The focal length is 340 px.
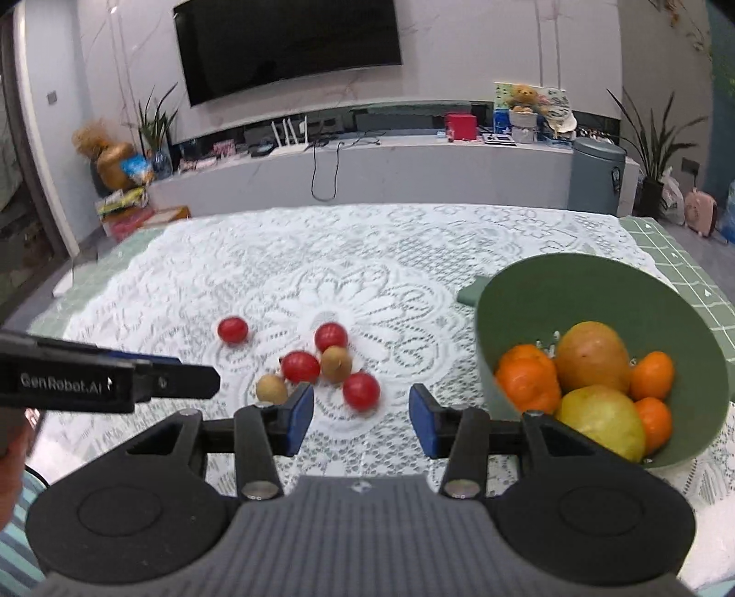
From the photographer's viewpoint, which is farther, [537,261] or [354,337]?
[354,337]

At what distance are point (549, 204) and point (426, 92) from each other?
0.815 m

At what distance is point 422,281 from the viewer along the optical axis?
382 millimetres

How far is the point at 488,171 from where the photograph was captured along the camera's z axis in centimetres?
140.7

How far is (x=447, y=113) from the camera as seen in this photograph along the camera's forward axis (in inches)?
60.41

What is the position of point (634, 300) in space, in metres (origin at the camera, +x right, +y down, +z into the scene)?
(0.229, -0.008, 0.224)

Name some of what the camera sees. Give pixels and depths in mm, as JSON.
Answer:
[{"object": "grey bin", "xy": [597, 174], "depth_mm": 1083}, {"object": "TV", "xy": [285, 41], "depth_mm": 1290}, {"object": "yellow-green pear", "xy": [602, 420], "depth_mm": 150}, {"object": "green bowl", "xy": [597, 294], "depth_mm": 245}, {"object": "long white counter", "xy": [391, 169], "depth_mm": 1499}, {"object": "mango", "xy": [592, 356], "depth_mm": 195}]

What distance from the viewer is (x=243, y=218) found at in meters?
0.620

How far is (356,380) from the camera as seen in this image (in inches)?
9.85

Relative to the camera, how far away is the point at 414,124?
161.6cm

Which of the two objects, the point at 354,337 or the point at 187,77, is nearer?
the point at 354,337

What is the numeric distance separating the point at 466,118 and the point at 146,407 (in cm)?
165.0

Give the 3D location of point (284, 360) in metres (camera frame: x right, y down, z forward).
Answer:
(-0.064, 0.042, 0.275)

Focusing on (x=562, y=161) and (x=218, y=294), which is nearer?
(x=218, y=294)

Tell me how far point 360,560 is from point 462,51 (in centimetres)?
184.2

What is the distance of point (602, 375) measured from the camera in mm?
188

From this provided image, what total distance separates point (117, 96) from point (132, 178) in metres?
0.674

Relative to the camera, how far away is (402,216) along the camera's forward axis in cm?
52.9
